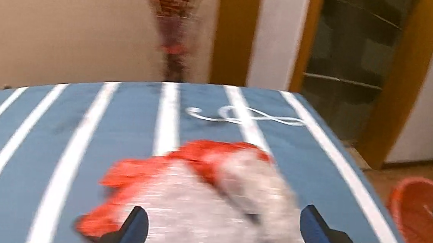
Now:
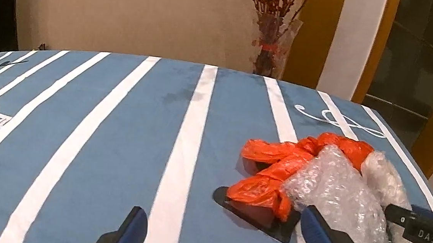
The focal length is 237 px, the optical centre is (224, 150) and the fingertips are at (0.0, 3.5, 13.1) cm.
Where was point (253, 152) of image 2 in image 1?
[110, 176]
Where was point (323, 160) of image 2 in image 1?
[160, 179]
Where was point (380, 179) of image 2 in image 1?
[244, 183]
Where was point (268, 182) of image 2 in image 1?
[110, 210]
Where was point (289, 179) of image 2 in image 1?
[127, 205]
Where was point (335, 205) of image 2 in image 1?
[158, 236]
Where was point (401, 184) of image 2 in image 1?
[282, 186]
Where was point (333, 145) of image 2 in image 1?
[178, 158]
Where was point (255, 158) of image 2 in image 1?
[109, 184]
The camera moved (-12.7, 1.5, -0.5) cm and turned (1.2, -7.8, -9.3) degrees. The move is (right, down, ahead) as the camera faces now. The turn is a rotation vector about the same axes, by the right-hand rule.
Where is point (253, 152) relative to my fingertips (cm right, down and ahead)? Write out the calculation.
Same point in image 1: (110, 176)
Lens distortion: too large to triangulate
Depth ≈ 26.9 cm
Right of the camera = (x − centre x) × depth ÷ focal length = (253 − 224) × 26.9 ÷ 237 = 3.3 cm
Down from the camera = (y − centre y) × depth ÷ focal length = (152 − 150) × 26.9 ÷ 237 = 0.2 cm
Offset = (right, down, depth) − fingertips = (3.3, 0.2, 26.9) − (0.0, 3.5, 13.1) = (3.3, -3.3, 13.8) cm
Between the fingers? no
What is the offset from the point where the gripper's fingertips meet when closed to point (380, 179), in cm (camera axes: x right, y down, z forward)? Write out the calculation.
Same point in image 1: (244, 183)
Lens distortion: too large to triangulate
Depth ≈ 21.3 cm
Right of the camera ≈ 16.6 cm
Down from the camera ≈ 3.1 cm
Offset = (right, down, depth) − fingertips = (16.6, 3.1, 21.3) − (0.0, 3.5, 13.1) = (16.6, -0.4, 8.2) cm
Between the fingers? no
